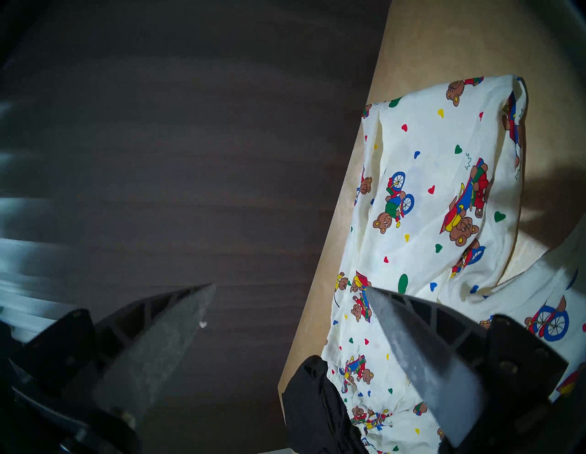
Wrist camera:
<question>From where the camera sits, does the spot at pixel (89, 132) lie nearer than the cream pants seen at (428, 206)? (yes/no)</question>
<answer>No</answer>
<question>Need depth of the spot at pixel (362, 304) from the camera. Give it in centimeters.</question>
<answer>33.9cm</answer>
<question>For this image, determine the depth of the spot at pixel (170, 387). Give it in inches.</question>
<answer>62.8in</answer>
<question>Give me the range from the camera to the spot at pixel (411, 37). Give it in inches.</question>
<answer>9.6in</answer>
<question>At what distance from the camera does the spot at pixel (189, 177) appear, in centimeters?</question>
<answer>84.6cm</answer>
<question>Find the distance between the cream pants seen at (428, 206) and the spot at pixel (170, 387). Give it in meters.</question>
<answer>2.230m</answer>
